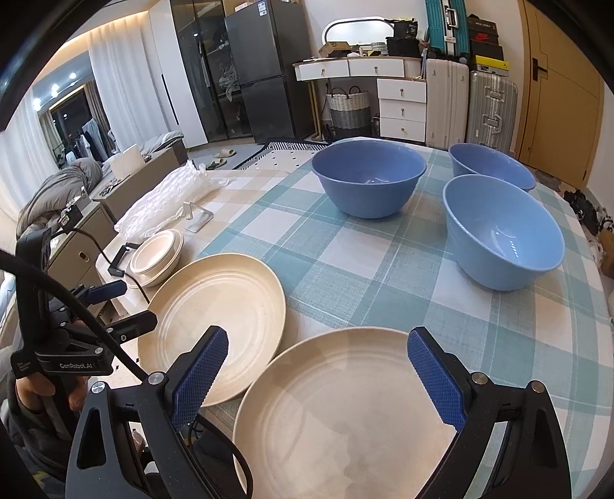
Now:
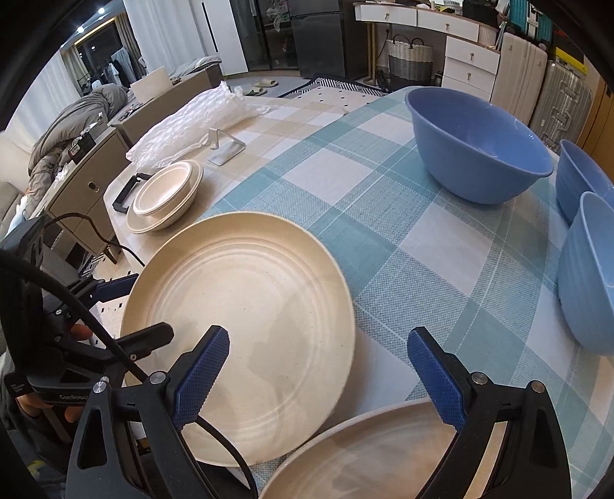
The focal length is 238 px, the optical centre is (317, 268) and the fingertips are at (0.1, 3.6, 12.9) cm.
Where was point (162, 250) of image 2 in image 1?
[160, 291]
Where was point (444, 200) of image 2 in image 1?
[352, 224]
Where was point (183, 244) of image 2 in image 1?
[174, 285]
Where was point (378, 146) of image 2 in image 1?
[306, 198]
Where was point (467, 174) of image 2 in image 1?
[362, 202]
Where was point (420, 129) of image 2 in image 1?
[323, 182]
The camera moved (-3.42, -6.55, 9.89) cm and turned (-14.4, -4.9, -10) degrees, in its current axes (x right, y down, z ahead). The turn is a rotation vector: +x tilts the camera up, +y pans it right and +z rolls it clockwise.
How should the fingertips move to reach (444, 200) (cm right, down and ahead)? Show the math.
In image 1: (352, 224)
Lens distortion: too large to triangulate
Depth ≈ 21.3 cm
Right of the camera ≈ 13.1 cm
Down from the camera ≈ -6.9 cm
Offset = (right, down, depth) - fingertips = (13.1, -6.9, 21.3) - (0.1, 3.6, 12.9) = (13.0, -10.5, 8.4) cm
Between the fingers? no
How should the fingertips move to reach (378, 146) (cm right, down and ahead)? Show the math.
In image 1: (306, 198)
Lens distortion: too large to triangulate
Depth ≈ 26.6 cm
Right of the camera ≈ 7.8 cm
Down from the camera ≈ -15.5 cm
Offset = (right, down, depth) - fingertips = (7.8, -15.5, 26.6) - (0.1, 3.6, 12.9) = (7.7, -19.1, 13.7) cm
Between the fingers? no
